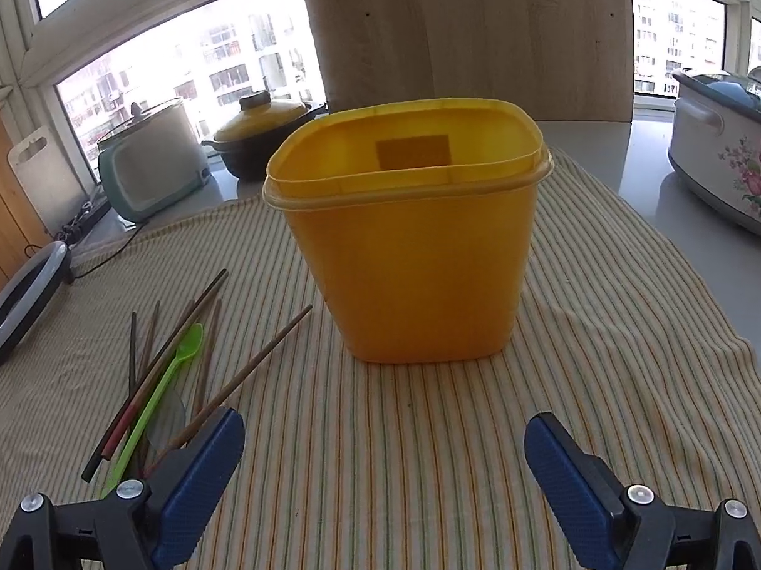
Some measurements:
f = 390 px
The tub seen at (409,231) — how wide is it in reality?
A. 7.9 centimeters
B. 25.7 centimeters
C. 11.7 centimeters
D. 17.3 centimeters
C. 11.7 centimeters
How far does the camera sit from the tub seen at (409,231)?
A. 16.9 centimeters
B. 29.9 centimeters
A. 16.9 centimeters
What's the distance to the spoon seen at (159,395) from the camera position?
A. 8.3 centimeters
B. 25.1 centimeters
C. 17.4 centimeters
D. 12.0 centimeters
B. 25.1 centimeters
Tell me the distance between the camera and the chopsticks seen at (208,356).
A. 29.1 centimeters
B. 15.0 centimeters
A. 29.1 centimeters
